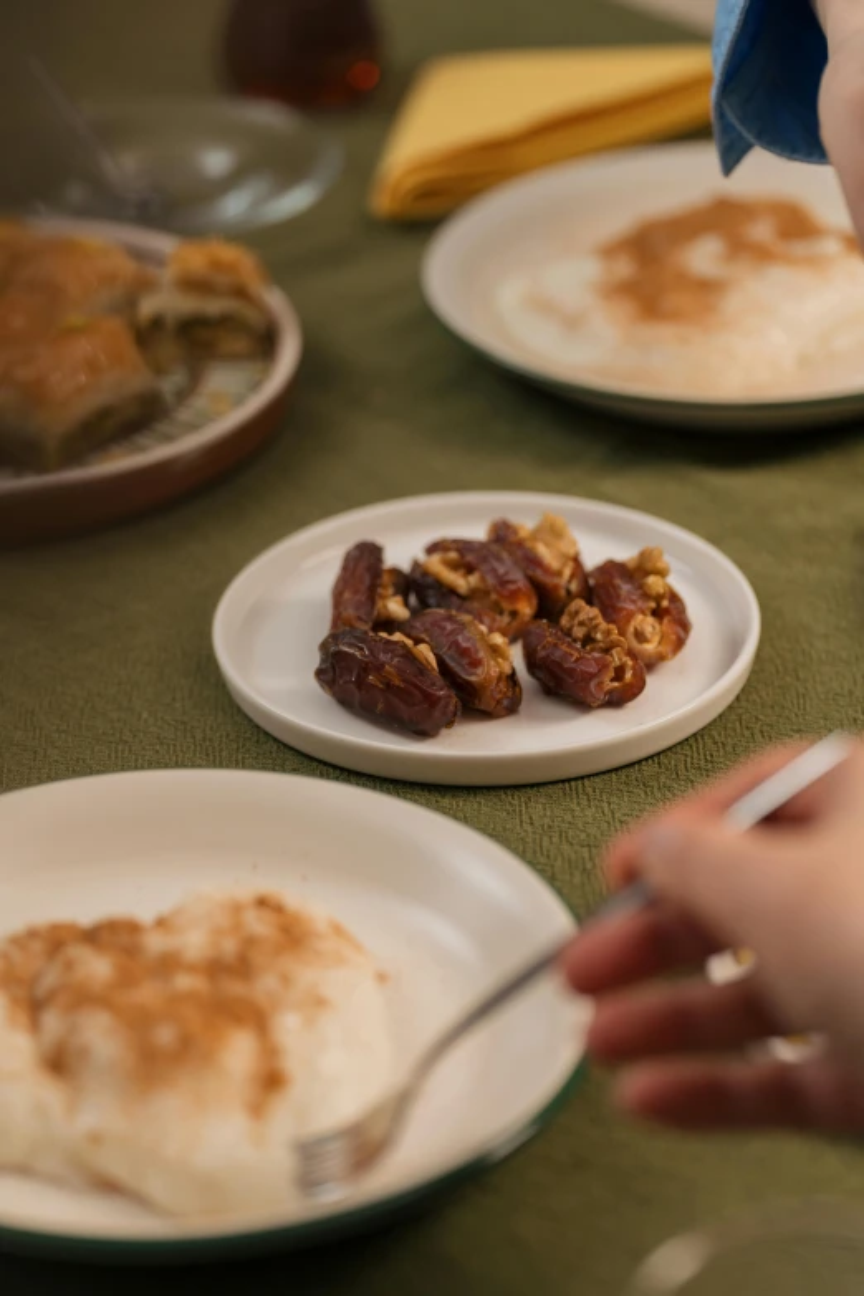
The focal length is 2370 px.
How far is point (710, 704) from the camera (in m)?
0.70
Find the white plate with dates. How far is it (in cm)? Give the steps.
Pixel: (482, 745)
Endpoints: (214, 646), (755, 651)
Apparent size = √((755 − 214)² + (651 − 646)²) = 541 px
True size ≈ 16.7 cm
Depth = focal length × true size ÷ apparent size = 2370 × 16.7 ÷ 541 = 73.2 cm
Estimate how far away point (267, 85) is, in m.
1.20
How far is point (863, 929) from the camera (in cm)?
50.2
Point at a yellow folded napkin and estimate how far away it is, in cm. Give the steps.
Pixel: (530, 118)
Endpoints: (381, 161), (709, 65)
Apparent size = √((709 − 381)² + (161 − 65)²) = 342 px
True size ≈ 15.9 cm
Depth = focal length × true size ÷ apparent size = 2370 × 15.9 ÷ 342 = 110.2 cm
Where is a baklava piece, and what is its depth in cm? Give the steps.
Pixel: (206, 307)
Endpoints: (143, 346), (264, 272)
Apparent size = √((264 − 143)² + (346 − 272)²) = 142 px
True size ≈ 5.5 cm
Depth = focal length × true size ÷ apparent size = 2370 × 5.5 ÷ 142 = 91.8 cm
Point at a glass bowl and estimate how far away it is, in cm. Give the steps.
Pixel: (206, 164)
Endpoints: (47, 197), (341, 161)
Apparent size = √((341 − 47)² + (197 − 161)²) = 296 px
True size ≈ 13.4 cm
Depth = focal length × true size ÷ apparent size = 2370 × 13.4 ÷ 296 = 107.3 cm
